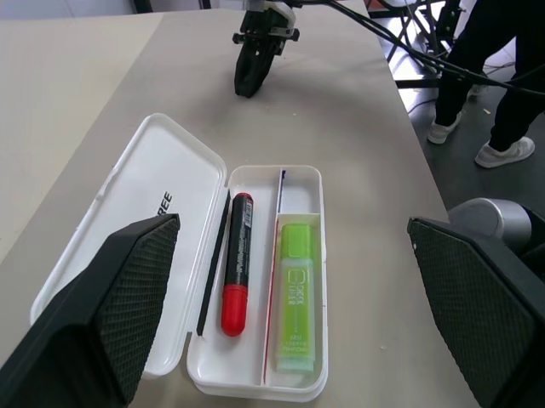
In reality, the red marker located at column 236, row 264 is 0.6 inches wide.
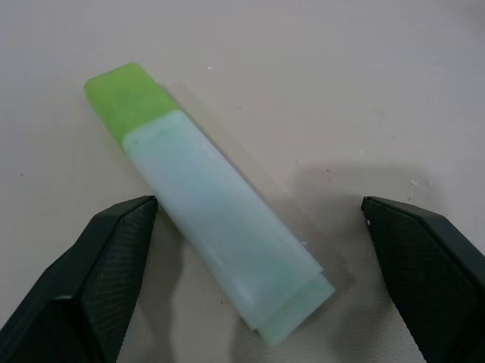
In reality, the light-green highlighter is 1.0 inches wide.
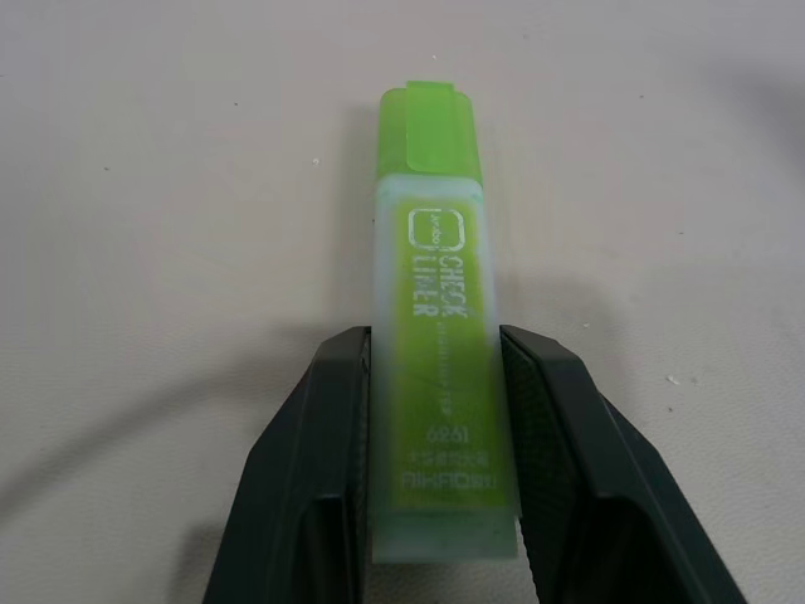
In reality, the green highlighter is 0.9 inches wide.
